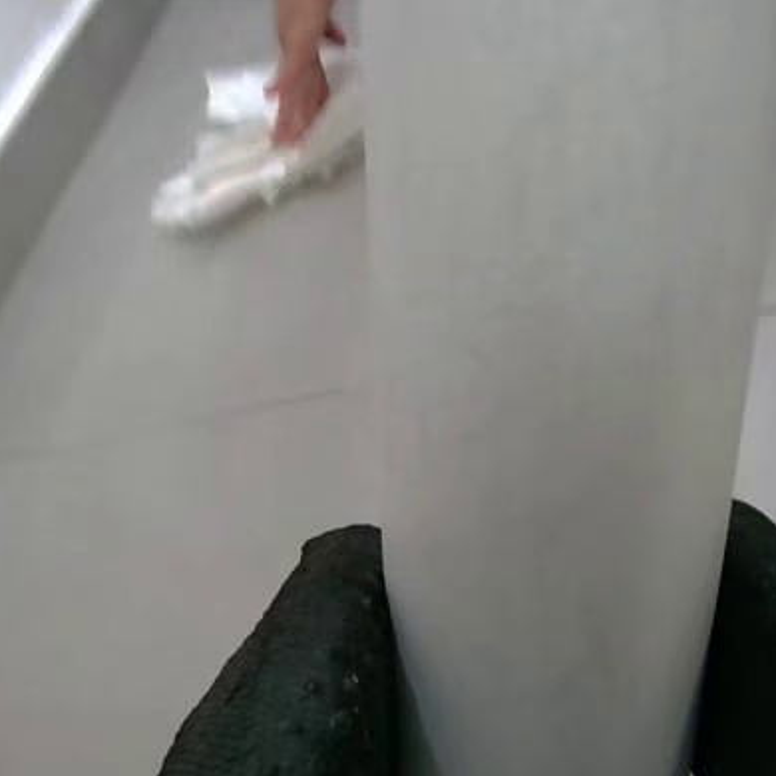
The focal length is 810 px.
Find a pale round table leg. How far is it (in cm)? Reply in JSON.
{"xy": [570, 297], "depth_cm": 5.9}
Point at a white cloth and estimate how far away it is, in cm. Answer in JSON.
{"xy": [241, 170], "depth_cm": 76.7}
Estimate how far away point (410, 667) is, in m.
0.07
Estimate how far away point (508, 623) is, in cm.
6.6
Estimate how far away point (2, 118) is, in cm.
76.0
